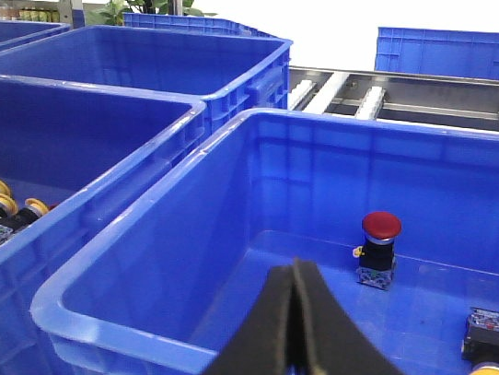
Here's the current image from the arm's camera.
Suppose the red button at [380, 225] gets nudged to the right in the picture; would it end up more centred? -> no
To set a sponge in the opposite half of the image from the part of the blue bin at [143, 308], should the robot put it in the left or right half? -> right
